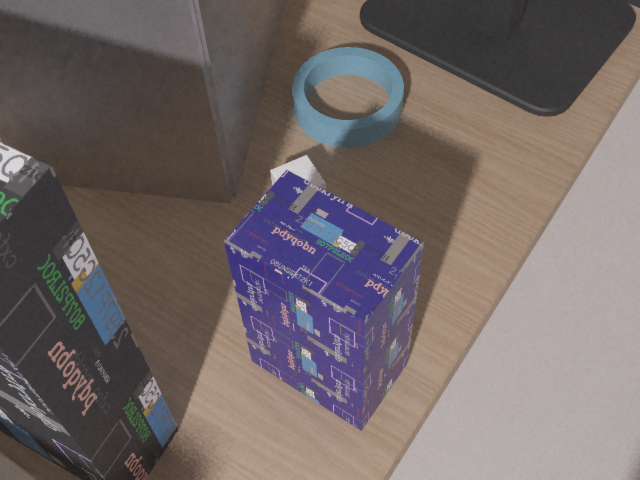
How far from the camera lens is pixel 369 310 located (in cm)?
44.1

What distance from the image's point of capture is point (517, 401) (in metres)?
1.403

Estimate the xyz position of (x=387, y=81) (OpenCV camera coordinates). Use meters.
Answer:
(0.059, -0.139, 0.731)

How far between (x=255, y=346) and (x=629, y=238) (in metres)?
1.186

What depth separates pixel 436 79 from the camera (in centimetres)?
75.0

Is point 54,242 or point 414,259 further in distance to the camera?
point 414,259

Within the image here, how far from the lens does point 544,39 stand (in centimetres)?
75.9

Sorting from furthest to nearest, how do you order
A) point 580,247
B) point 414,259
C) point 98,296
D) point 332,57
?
point 580,247 → point 332,57 → point 414,259 → point 98,296

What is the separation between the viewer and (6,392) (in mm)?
432

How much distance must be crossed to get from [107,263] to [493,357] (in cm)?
94.2

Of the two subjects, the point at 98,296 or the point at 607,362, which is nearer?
the point at 98,296

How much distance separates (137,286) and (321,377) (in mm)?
182

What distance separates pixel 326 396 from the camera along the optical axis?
561 mm

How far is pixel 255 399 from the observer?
587 mm

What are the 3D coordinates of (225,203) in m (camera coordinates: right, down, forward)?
(-0.077, -0.030, 0.681)

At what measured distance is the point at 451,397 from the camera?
4.629 feet

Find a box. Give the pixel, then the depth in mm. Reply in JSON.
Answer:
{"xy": [325, 295], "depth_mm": 446}

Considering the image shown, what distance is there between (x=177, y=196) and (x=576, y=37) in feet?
1.277
